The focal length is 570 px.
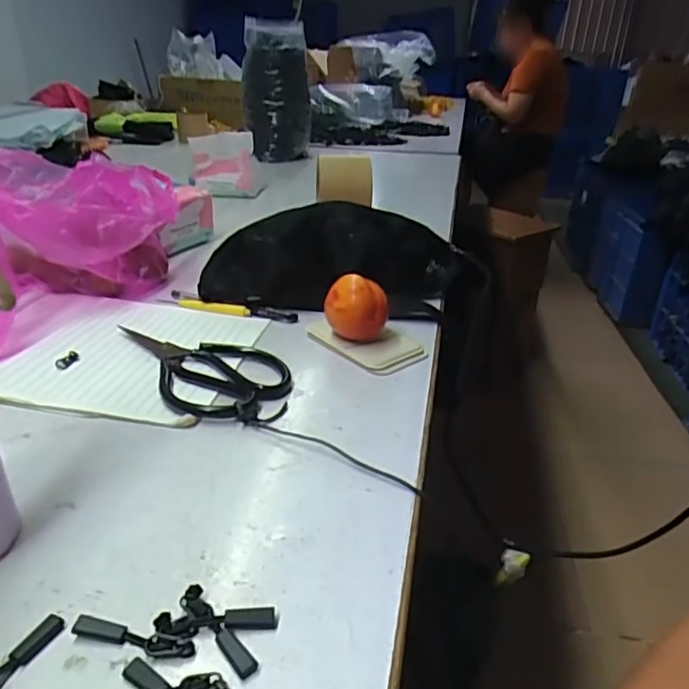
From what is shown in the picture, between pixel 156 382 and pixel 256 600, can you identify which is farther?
pixel 156 382

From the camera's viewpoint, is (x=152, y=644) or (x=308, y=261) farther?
(x=308, y=261)

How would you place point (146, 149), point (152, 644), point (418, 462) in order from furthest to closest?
point (146, 149)
point (418, 462)
point (152, 644)

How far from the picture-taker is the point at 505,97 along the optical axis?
2.635 metres

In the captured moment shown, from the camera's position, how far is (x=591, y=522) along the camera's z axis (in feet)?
5.236

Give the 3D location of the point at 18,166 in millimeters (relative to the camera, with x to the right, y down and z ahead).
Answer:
(-305, -166, 529)

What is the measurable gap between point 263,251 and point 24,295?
0.815 feet

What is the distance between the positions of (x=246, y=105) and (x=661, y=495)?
60.57 inches

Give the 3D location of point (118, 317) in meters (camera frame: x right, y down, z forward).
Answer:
(-0.220, -0.026, 0.549)

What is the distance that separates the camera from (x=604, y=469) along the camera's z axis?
1707mm

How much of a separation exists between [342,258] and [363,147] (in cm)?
100.5

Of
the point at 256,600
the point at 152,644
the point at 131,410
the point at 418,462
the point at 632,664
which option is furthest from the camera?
the point at 632,664

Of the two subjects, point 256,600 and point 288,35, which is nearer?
point 256,600

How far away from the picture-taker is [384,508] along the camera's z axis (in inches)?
13.56

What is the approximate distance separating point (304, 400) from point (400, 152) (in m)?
1.232

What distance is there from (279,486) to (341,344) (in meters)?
0.182

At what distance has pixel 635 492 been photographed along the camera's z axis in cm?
163.6

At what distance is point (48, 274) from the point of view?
58.4 cm

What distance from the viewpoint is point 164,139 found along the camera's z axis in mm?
1542

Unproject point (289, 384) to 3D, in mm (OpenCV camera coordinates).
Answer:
(-44, 32, 456)

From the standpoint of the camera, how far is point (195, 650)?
25.8 cm

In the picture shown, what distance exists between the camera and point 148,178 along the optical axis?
1.971 feet

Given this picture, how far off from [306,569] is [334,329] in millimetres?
247
